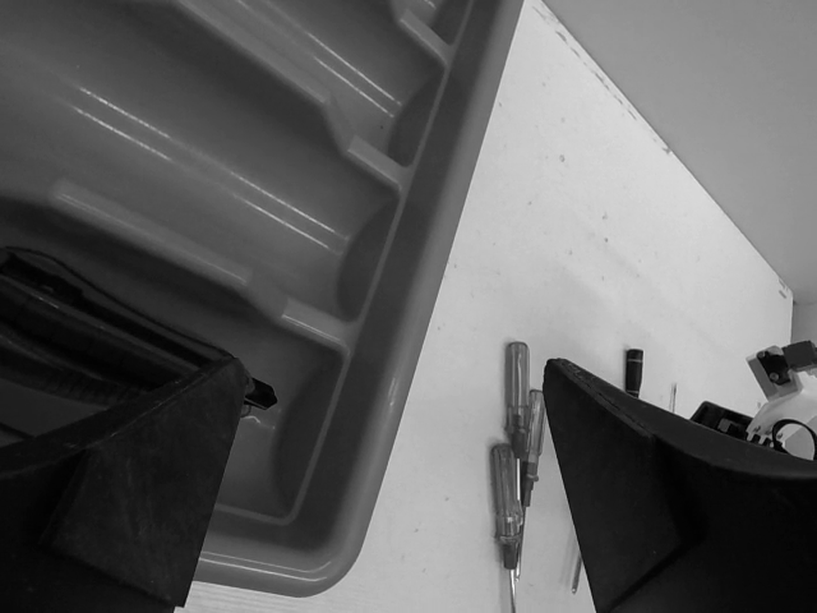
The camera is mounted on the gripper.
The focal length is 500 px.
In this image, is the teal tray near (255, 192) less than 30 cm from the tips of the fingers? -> Yes
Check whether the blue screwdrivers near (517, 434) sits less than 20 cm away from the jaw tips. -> No
